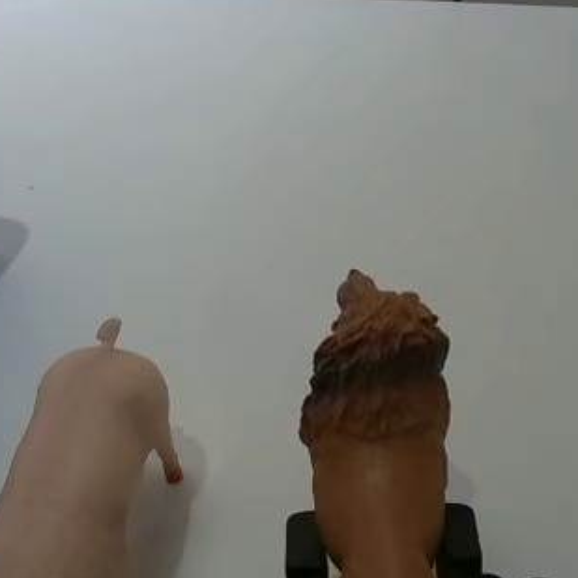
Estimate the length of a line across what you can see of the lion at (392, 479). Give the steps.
Actual span ≈ 2.8 cm
Edges: (312, 476), (445, 481)
Span in the image = sqrt((445 - 312)^2 + (481 - 476)^2) = 133 px
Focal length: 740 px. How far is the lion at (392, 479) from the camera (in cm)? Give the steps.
Distance = focal length * actual span / span in the image = 740 * 2.8 / 133 = 15.6 cm
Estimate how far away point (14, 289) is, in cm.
27.1
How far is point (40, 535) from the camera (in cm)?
14.8
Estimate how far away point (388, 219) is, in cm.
29.6
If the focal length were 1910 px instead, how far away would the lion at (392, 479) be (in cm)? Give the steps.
Distance = focal length * actual span / span in the image = 1910 * 2.8 / 133 = 40.2 cm
